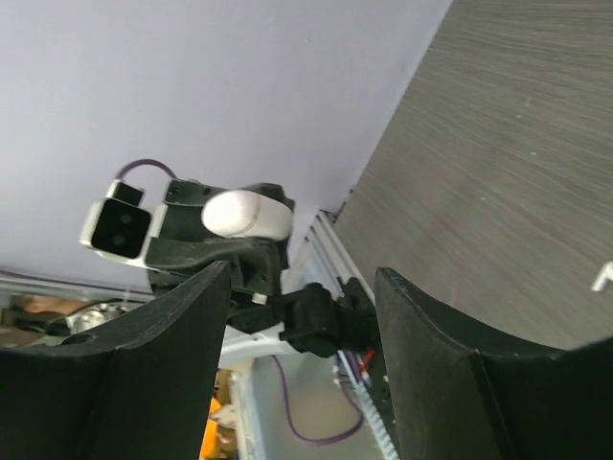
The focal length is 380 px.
the surface at 416,156 depth (from camera)	22.8 inches
Euclidean distance the surface at 263,191 to the surface at 30,157	22.4 inches
far object the surface at 298,299 vs the surface at 366,33	the surface at 366,33
the surface at 547,126 z-depth	15.8 inches
further back: the surface at 30,157 or the surface at 263,191	the surface at 30,157
the surface at 416,156 ↔ the surface at 366,33 distance	9.6 inches
the surface at 22,125 depth from viewpoint	22.2 inches
